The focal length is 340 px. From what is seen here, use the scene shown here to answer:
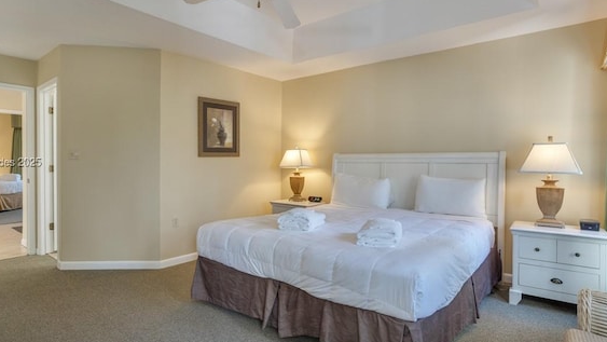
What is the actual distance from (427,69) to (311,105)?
182cm

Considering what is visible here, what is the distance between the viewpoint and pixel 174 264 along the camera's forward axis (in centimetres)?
422

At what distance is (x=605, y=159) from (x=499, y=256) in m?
1.29

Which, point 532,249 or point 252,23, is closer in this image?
point 532,249

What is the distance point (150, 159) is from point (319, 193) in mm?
2345

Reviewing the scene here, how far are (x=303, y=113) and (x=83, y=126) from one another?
2852 millimetres

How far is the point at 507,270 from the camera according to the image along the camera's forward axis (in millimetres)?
3443

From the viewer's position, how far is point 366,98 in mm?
4547

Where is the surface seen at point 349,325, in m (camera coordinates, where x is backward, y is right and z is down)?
(-2.04, 0.28, 0.92)

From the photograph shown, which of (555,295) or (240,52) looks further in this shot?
(240,52)

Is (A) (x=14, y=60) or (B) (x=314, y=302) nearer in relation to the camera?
(B) (x=314, y=302)

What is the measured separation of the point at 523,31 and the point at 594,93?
0.88 m

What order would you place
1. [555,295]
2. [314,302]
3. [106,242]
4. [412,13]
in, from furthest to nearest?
1. [106,242]
2. [412,13]
3. [555,295]
4. [314,302]

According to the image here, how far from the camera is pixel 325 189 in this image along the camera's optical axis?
16.6 ft

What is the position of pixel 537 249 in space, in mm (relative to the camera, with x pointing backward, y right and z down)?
(-2842, 2005, 673)

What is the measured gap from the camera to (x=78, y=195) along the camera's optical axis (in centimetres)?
403

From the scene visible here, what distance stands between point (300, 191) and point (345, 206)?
102cm

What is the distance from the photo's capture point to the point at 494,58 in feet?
11.6

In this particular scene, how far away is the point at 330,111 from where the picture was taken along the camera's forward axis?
4.94 metres

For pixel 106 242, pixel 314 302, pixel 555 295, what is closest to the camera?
pixel 314 302

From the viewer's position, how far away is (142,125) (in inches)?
160

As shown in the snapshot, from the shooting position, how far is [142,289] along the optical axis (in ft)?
11.2

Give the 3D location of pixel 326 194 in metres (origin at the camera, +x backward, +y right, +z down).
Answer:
(-5.04, 0.34, 0.35)
